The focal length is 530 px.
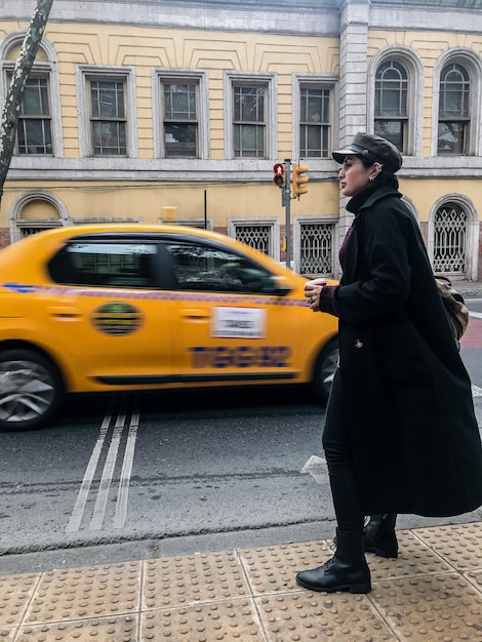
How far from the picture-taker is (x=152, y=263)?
480 cm

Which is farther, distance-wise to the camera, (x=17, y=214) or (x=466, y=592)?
(x=17, y=214)

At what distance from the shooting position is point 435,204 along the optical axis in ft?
57.9

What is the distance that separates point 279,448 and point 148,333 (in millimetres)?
1503

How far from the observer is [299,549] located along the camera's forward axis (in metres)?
2.74

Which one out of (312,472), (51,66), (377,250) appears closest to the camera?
(377,250)

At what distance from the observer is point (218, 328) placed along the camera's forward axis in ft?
15.7

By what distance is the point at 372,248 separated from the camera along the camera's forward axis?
82.8 inches

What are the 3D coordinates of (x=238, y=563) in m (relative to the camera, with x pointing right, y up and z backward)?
(-0.01, -1.18, -2.61)

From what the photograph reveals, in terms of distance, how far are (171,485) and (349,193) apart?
2.38m

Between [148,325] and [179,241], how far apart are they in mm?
826

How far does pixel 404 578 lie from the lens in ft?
7.97

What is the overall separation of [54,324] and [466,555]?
3.53 meters

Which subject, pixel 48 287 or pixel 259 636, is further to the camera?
pixel 48 287

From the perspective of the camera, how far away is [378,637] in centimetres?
207

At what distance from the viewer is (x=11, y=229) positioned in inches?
620

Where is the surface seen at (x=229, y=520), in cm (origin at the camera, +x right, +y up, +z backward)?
(-7, -119, -320)

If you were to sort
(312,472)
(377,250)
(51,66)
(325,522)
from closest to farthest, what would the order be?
1. (377,250)
2. (325,522)
3. (312,472)
4. (51,66)

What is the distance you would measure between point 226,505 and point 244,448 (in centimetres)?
96

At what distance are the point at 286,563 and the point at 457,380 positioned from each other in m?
1.22

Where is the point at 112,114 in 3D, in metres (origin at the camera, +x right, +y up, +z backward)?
(-3.87, 6.21, -16.08)

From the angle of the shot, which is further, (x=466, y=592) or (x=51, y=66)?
(x=51, y=66)

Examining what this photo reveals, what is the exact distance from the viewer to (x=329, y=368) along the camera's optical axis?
5.16 meters
